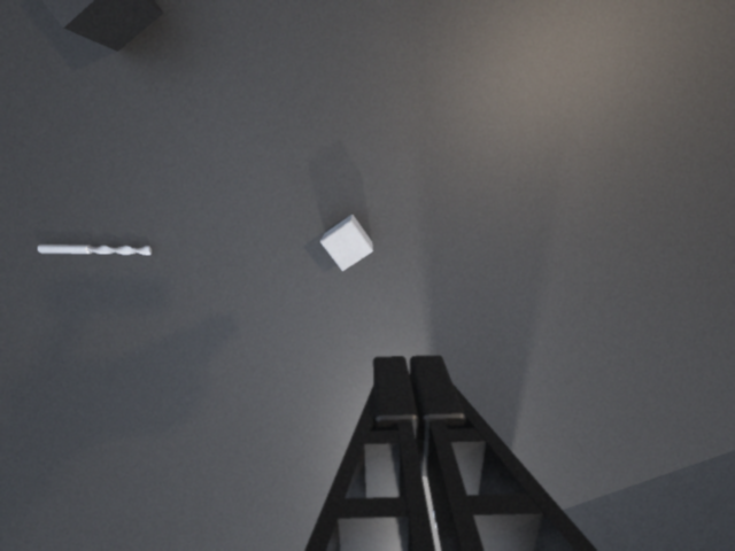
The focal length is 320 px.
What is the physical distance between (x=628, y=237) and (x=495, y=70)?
17.5 centimetres

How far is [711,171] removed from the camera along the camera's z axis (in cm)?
24.7

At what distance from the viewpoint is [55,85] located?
8.76 inches

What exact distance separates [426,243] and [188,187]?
0.195 metres

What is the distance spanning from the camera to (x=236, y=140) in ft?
0.774

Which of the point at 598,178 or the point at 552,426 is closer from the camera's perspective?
the point at 598,178

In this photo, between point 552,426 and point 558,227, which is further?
point 552,426

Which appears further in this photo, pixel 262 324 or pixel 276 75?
pixel 262 324

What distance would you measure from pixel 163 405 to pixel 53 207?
20.4 cm

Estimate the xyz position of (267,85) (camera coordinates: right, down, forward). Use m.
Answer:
(-0.071, -0.134, 0.224)

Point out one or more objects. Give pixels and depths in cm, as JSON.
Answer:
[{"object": "cube", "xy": [347, 242], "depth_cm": 23.5}]

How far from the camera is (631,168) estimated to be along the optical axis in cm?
24.5

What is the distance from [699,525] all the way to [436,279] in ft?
8.472

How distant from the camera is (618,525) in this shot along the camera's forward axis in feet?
5.508

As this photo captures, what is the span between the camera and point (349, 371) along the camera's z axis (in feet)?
1.013

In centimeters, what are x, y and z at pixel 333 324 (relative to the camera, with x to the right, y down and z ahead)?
(-3.1, 4.5, 29.1)

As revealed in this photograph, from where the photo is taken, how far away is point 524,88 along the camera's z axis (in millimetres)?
226

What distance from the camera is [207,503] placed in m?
0.372
